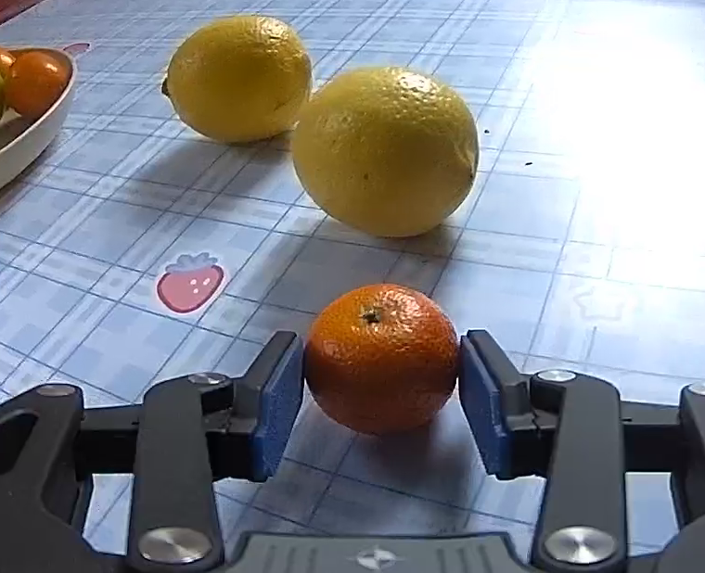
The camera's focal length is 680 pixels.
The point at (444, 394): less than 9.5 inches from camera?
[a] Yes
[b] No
a
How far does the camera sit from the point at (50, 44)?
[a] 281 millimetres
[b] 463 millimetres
b
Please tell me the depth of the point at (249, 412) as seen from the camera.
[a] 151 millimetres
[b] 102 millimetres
b
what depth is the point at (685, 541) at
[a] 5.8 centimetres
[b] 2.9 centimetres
a
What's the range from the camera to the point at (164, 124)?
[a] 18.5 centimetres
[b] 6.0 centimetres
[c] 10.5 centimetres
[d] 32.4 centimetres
d
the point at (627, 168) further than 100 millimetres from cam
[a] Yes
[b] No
a
